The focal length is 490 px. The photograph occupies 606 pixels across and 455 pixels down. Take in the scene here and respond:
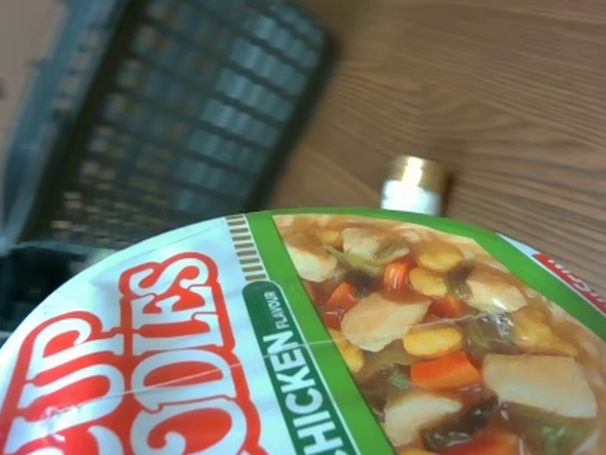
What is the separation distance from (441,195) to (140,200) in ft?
1.063

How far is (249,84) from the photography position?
55.1cm

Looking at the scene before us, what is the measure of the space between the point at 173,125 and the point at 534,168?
35.9cm

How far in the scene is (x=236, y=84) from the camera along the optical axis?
542 millimetres

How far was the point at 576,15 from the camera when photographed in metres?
0.392

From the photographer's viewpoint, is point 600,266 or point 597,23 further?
point 597,23

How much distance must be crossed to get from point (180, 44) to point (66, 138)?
0.469 feet

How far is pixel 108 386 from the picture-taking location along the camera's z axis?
0.070 m

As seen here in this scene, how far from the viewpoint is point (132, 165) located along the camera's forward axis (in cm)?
52.0

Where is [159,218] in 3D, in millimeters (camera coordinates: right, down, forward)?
(-165, -10, 569)

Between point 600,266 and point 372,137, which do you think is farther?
point 372,137

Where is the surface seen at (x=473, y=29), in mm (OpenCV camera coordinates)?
(169, -196, 472)

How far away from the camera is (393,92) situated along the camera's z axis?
0.534 m

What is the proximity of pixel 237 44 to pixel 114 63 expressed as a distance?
13.0cm

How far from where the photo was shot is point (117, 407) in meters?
0.066

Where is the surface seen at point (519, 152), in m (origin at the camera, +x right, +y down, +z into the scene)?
(0.182, -0.063, 0.399)

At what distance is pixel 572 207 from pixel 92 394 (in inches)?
14.51

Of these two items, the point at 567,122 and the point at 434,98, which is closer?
the point at 567,122

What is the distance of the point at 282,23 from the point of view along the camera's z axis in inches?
21.34

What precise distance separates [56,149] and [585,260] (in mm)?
464

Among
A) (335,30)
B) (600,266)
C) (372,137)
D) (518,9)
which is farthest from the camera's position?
(335,30)

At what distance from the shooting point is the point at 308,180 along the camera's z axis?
1.988 feet

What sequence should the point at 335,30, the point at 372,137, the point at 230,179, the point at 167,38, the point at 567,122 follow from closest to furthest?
the point at 567,122 → the point at 167,38 → the point at 372,137 → the point at 230,179 → the point at 335,30
